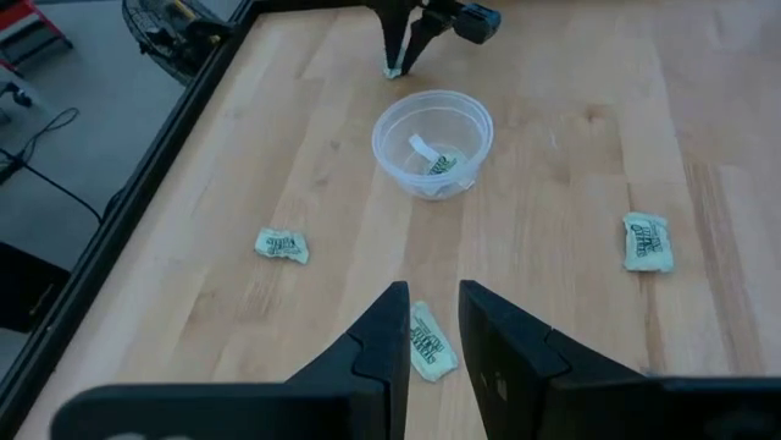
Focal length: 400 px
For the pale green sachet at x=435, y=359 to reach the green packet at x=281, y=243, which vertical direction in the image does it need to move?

up

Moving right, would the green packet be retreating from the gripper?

no

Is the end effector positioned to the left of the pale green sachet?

yes

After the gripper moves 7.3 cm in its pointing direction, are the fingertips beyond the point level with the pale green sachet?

no

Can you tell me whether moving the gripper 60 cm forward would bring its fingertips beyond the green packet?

yes

